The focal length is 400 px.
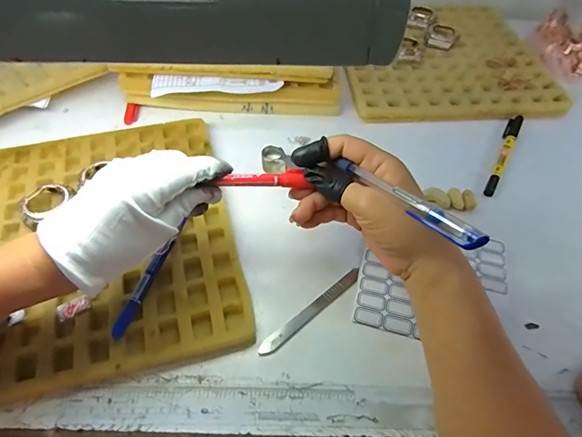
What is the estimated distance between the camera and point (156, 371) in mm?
304

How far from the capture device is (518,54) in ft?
1.860

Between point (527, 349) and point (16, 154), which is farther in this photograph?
point (16, 154)

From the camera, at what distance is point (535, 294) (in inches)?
14.58

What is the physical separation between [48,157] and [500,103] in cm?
52.3

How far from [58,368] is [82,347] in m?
0.021

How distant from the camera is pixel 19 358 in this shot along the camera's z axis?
0.286 meters

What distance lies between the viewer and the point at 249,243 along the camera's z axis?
381 mm

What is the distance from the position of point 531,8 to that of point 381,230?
1.961 feet

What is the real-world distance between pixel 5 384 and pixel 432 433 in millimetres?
300

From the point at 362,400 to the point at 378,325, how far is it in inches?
2.35

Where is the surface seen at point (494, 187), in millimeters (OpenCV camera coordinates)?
(211, -32, 433)

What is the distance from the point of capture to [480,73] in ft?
1.753

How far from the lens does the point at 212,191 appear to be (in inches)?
11.23

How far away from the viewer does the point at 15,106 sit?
42.7 centimetres

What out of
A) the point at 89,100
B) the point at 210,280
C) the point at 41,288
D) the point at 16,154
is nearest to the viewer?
the point at 41,288

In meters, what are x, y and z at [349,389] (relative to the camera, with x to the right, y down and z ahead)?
(0.043, 0.128, 0.308)

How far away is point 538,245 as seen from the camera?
40.5cm

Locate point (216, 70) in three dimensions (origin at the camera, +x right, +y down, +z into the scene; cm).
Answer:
(-8.3, -16.6, 44.1)

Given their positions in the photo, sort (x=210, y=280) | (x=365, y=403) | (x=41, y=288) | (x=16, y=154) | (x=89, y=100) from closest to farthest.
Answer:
(x=41, y=288), (x=365, y=403), (x=210, y=280), (x=16, y=154), (x=89, y=100)

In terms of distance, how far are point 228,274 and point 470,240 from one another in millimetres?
193

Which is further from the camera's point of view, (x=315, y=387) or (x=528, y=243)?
(x=528, y=243)

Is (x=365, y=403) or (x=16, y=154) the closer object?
(x=365, y=403)
